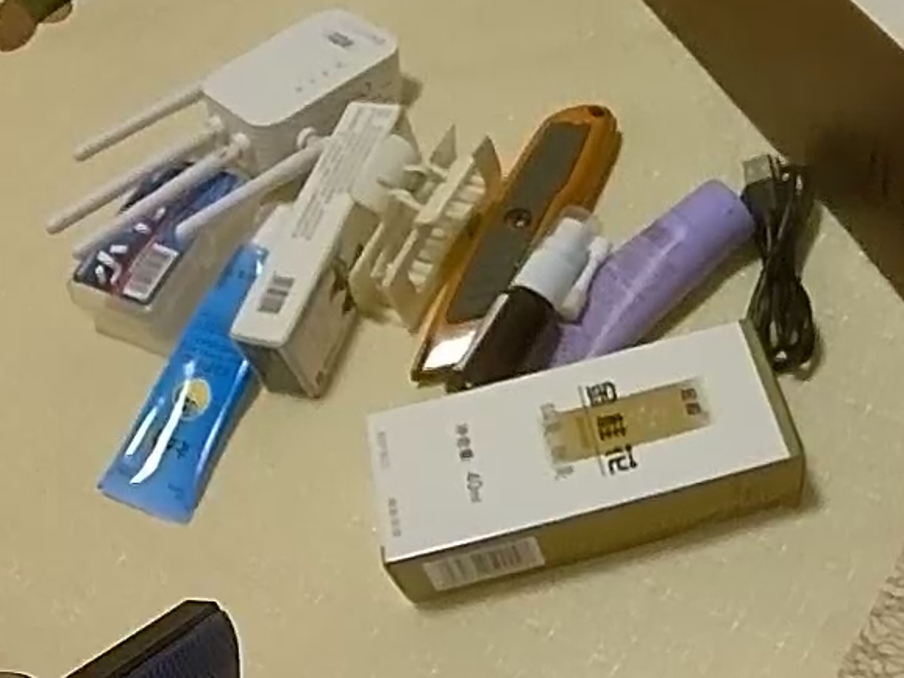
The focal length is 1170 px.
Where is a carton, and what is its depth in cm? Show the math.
Pixel: (590, 464)
Edge pixels: (373, 516), (786, 405)
Size in the image = sqrt((786 - 373)^2 + (516 - 405)^2) = 428 px
Actual size: about 14.6 cm
Distance = focal length * actual size / size in the image = 1170 * 14.6 / 428 = 39.9 cm
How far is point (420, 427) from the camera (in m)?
0.407
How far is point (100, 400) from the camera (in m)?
0.476
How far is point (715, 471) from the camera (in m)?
0.387
